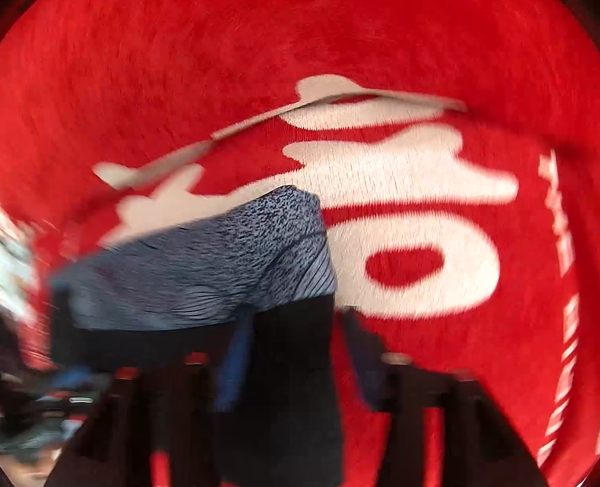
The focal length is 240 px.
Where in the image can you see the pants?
(295, 377)

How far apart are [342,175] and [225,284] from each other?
0.352 ft

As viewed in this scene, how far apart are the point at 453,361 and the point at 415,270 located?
0.068 metres

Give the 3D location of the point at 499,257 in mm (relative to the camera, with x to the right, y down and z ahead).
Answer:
(138, 8, 126)

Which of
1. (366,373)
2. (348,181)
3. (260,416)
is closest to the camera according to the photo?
(366,373)

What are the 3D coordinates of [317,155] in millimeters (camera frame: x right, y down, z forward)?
(13, -64, 168)

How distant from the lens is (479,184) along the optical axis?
13.7cm

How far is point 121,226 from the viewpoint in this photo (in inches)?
8.56

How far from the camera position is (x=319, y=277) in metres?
0.141

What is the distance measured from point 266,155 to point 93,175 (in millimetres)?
151

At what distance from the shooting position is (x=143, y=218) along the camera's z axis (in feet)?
0.679

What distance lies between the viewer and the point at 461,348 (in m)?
0.122

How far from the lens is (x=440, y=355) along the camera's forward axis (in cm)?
12.5

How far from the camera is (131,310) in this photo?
0.160m

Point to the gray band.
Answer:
(207,267)

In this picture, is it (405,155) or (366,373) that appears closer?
(366,373)

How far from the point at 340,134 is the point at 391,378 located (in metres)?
0.154

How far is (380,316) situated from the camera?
14.0cm

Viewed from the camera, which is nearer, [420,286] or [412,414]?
[412,414]
